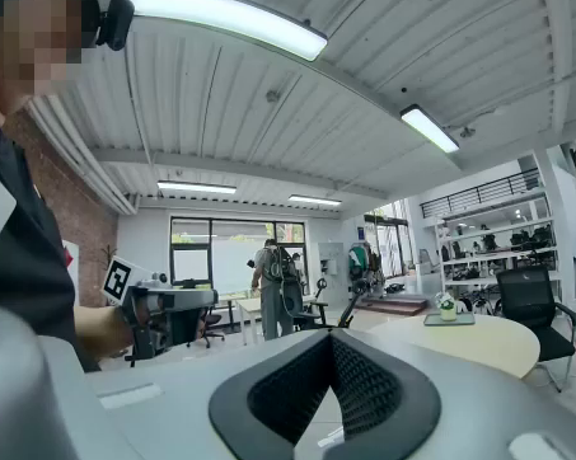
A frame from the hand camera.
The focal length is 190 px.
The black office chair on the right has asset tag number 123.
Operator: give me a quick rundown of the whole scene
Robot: It's a bright indoor workspace with a white corrugated ceiling, strip lights, a brick wall on the left and big windows at the back. A person at the left edge is next to a handheld device with a black-and-white marker, and another person wearing a backpack-like rig stands near the back. On the right there's a rounded table with a small plant on it, a black office chair and white shelves full of gear.
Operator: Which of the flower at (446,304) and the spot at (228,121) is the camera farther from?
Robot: spot at (228,121)
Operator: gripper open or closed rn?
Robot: Looks partly open
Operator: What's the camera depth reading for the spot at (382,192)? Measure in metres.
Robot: 4.23
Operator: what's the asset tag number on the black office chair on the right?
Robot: Its asset tag number is 123.
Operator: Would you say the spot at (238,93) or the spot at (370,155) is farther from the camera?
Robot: spot at (370,155)
